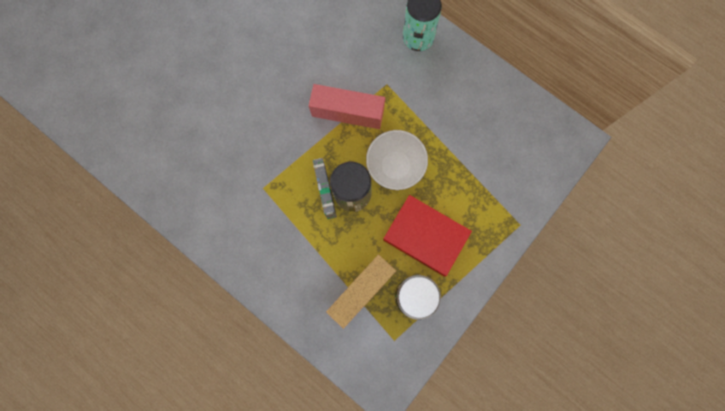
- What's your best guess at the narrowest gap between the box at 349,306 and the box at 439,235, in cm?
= 4.0
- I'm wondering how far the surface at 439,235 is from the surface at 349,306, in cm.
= 24.4
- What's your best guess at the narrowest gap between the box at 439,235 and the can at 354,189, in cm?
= 6.1
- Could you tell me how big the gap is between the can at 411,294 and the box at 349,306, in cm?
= 2.1
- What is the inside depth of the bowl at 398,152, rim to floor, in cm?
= 4.2
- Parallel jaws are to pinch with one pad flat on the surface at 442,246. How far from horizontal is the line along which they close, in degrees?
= 90
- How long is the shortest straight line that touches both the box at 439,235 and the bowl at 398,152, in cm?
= 1.4
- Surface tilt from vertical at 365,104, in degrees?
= 90
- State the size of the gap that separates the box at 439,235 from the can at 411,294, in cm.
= 2.6
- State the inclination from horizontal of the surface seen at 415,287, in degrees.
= 0
